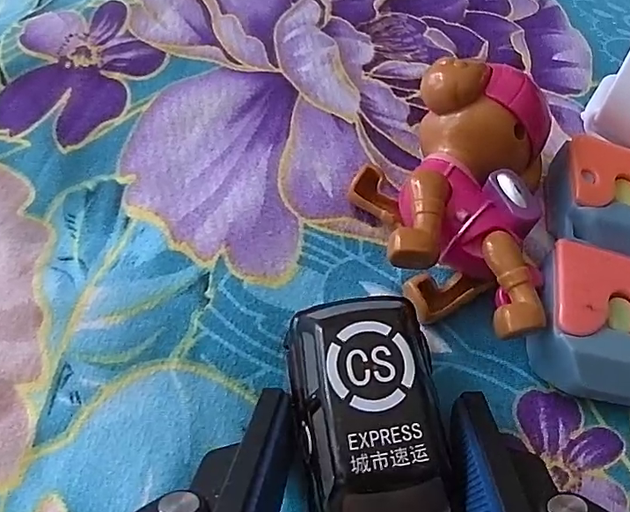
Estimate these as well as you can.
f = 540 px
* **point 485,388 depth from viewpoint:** 12.9 cm
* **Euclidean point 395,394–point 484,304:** 5.0 cm
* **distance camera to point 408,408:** 10.3 cm
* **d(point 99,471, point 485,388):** 9.7 cm
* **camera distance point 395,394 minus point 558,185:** -4.5 cm
